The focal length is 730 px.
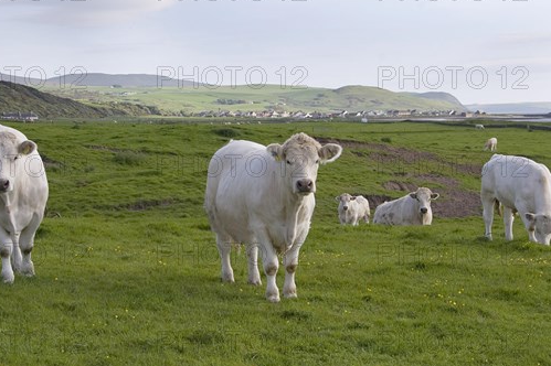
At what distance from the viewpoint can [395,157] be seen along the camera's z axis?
43076 mm

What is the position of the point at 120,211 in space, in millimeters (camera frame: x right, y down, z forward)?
(-5821, 1060, 27452)

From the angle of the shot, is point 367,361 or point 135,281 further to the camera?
point 135,281

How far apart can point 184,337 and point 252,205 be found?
3375 mm

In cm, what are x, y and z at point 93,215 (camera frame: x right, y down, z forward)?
(-664, 119, 2653)

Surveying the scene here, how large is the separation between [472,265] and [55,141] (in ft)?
96.9

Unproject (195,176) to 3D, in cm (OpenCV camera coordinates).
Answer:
(-362, -28, 3331)

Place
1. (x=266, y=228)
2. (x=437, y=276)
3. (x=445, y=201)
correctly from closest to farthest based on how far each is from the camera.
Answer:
(x=266, y=228), (x=437, y=276), (x=445, y=201)

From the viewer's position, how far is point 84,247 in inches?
704

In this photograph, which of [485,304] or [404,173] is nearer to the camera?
[485,304]

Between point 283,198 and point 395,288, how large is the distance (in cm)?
316

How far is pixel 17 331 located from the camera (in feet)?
33.1

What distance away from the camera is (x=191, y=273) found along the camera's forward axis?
47.9 ft

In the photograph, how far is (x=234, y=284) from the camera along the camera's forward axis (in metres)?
13.6

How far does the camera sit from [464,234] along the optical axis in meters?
23.2

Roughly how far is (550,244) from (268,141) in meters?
27.3

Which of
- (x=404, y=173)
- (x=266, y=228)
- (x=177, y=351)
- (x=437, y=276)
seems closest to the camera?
(x=177, y=351)

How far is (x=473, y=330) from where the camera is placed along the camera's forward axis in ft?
37.0

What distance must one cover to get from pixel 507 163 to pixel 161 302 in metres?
13.3

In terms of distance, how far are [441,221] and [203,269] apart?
15.7 meters

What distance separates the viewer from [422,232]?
73.7 ft

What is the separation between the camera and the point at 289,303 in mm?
12065

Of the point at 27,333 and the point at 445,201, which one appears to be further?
the point at 445,201
